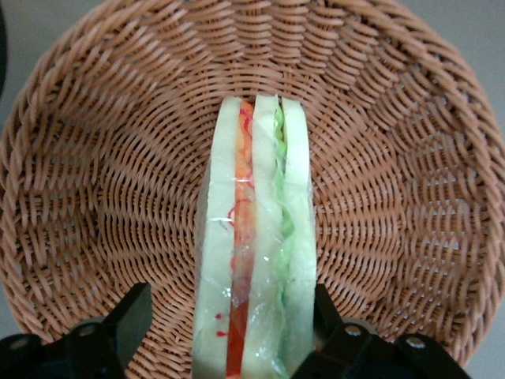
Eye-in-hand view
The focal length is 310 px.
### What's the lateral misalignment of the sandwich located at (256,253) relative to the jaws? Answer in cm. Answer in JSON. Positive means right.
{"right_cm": 1.3}

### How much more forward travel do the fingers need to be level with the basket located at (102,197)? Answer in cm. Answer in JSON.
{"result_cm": 5.7}

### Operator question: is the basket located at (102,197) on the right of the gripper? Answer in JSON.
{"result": false}

